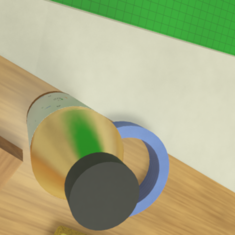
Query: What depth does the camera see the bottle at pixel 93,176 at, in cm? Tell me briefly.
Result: The bottle at pixel 93,176 is at a depth of 10.7 cm.
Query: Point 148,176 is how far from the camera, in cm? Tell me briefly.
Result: Relative to the camera, point 148,176 sits at a depth of 30.9 cm.
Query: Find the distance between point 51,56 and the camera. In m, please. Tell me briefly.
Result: Seen from the camera, point 51,56 lies at a depth of 0.255 m.
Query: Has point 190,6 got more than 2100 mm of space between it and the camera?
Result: no
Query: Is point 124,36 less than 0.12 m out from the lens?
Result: no
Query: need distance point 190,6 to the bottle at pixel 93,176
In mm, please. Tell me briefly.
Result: The estimated distance from the bottle at pixel 93,176 to point 190,6 is 1222 mm.
